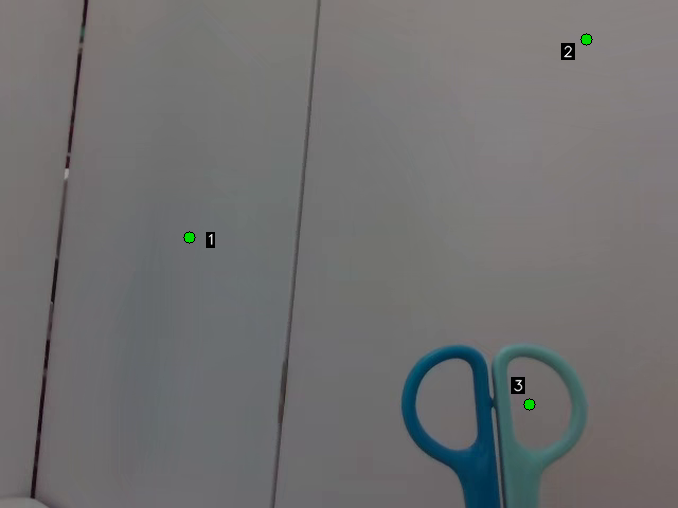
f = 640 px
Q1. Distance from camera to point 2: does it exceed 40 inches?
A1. nope

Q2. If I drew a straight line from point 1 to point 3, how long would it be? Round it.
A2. 14 inches

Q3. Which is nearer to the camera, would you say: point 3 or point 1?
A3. point 3

